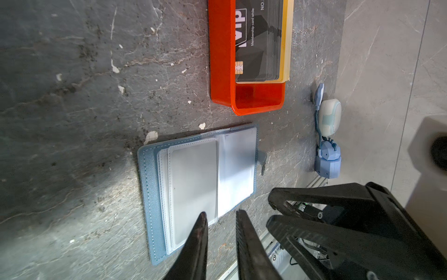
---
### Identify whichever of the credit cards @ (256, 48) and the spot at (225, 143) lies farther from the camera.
the spot at (225, 143)

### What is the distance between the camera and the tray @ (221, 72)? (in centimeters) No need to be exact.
roughly 14 centimeters

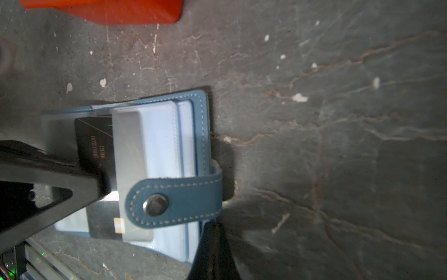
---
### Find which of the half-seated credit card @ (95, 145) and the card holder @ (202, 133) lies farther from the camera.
the half-seated credit card

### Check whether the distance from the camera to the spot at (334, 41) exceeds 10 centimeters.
no

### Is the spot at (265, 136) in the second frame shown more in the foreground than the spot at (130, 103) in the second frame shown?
yes

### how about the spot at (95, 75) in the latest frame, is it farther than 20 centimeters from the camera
no

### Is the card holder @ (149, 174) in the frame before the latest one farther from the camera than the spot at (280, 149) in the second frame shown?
yes

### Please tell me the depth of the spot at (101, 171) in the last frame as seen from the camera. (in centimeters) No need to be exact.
roughly 11 centimeters

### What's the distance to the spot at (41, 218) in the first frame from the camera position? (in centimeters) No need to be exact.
roughly 9 centimeters

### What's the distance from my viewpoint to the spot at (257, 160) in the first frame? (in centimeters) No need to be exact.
roughly 24 centimeters

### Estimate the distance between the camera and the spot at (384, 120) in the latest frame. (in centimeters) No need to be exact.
roughly 6 centimeters

